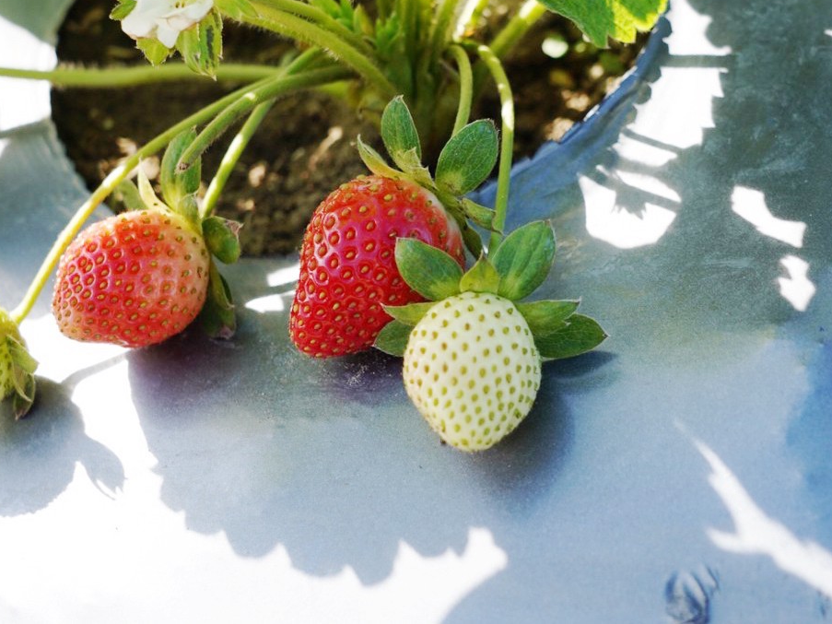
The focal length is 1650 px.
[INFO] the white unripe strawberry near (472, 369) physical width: 0.9 inches.
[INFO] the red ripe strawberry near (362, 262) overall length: 1.4 inches.
